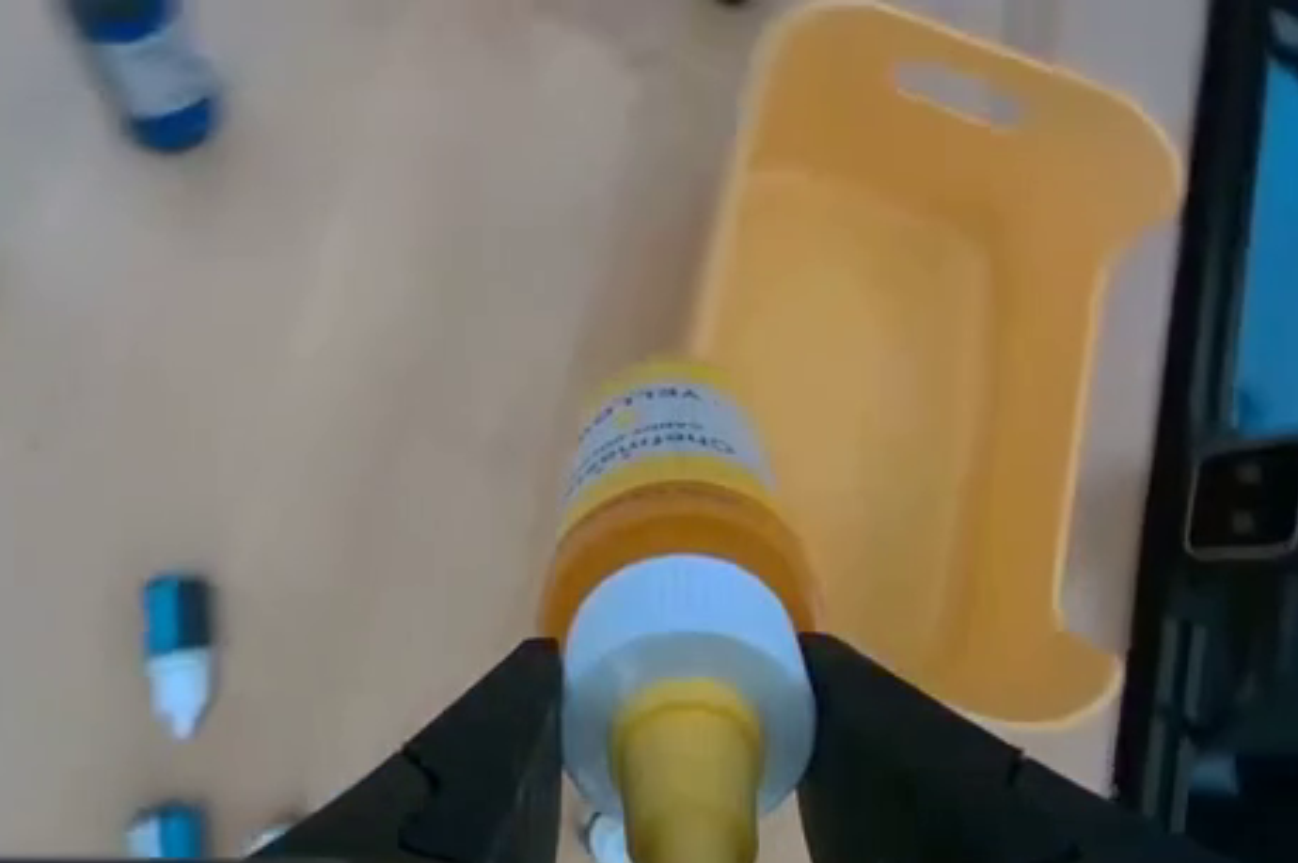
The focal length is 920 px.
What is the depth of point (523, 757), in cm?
7.4
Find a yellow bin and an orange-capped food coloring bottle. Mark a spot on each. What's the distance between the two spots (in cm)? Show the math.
Yellow bin: at (929, 224), depth: about 35.8 cm
Orange-capped food coloring bottle: at (678, 588), depth: about 9.8 cm
Gap across the image: about 18.0 cm
Depth gap = 35.8 - 9.8 = 26.0 cm
Distance = sqrt(gap across the image^2 + depth gap^2) = sqrt(18.0^2 + 26.0^2) = 31.6 cm
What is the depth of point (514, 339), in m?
0.33
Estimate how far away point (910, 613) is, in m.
0.34
